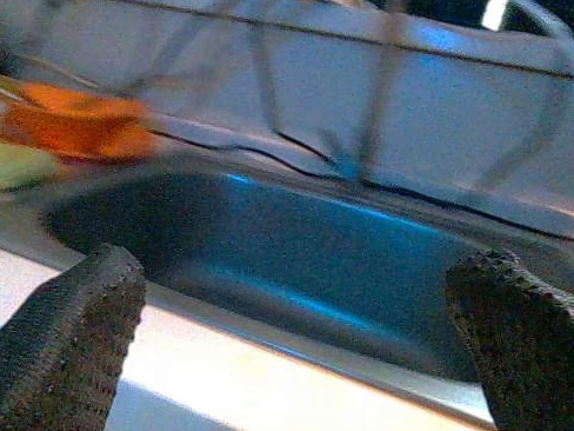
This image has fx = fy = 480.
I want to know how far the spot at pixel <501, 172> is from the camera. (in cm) 64.3
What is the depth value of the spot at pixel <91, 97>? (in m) 0.671
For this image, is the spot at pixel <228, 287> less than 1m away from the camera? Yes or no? Yes
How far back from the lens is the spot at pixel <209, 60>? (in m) 0.712
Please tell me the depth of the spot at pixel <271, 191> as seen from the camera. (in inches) 25.2
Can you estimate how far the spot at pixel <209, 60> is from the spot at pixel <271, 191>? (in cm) 23.1
